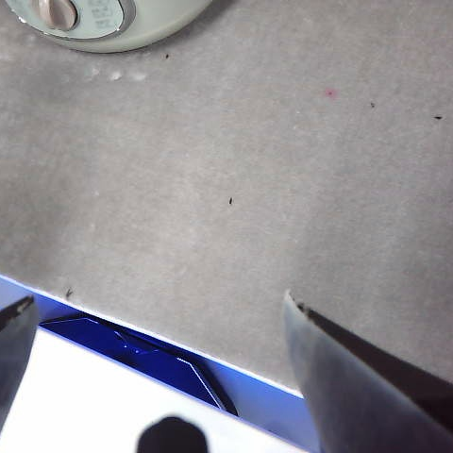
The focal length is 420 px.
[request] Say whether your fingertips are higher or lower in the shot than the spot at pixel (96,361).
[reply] higher
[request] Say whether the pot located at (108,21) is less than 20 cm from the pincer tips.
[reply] no
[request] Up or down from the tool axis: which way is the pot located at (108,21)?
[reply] up
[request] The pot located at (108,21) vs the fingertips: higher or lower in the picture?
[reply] higher
